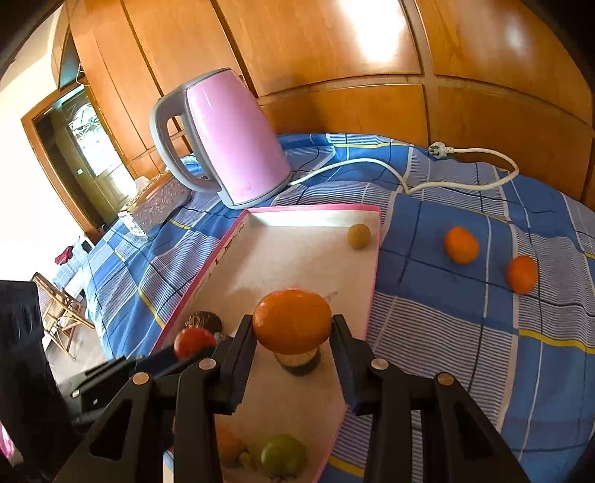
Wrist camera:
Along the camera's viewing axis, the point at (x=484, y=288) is 16.8 cm out.
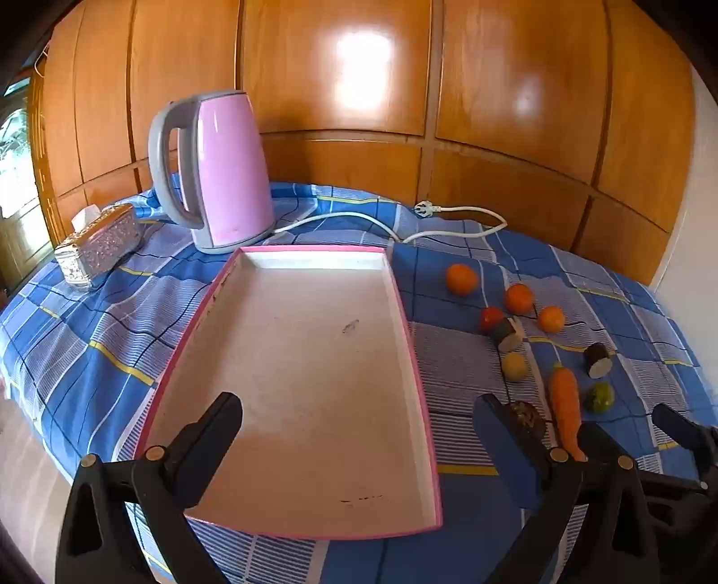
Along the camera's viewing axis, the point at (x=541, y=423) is 16.9 cm out.
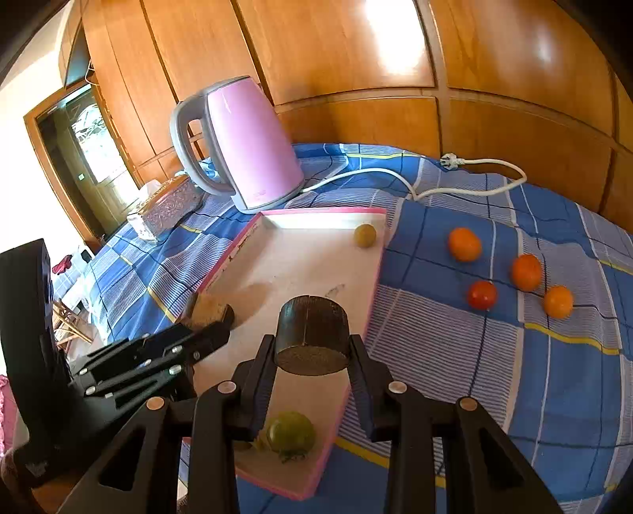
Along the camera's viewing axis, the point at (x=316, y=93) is 40.8 cm out.
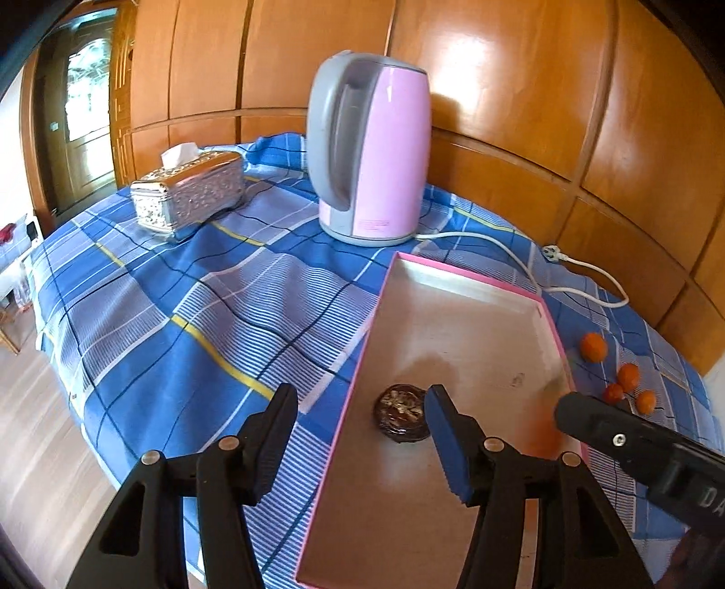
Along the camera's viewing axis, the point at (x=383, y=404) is 16.8 cm out.
